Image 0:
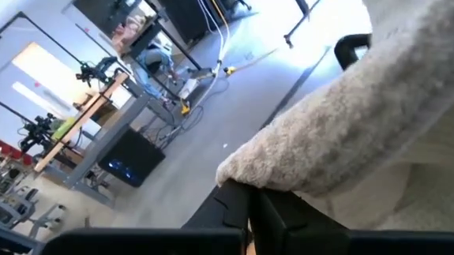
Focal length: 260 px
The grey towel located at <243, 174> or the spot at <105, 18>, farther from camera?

spot at <105, 18>

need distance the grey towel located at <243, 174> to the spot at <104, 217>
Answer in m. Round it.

3.2

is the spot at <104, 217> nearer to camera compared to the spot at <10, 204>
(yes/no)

yes

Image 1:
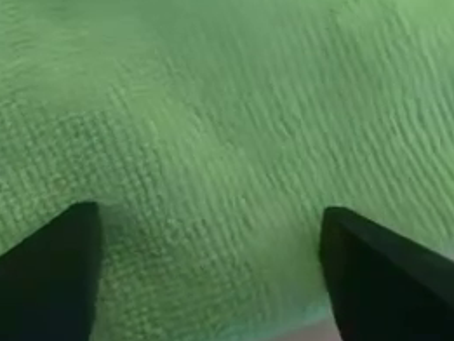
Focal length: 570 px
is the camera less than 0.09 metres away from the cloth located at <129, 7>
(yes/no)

no

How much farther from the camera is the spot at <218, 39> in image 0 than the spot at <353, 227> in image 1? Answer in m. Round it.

3.9

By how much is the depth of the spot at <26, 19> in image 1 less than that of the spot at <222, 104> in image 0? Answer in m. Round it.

2.6

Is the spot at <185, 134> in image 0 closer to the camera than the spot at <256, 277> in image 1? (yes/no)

no

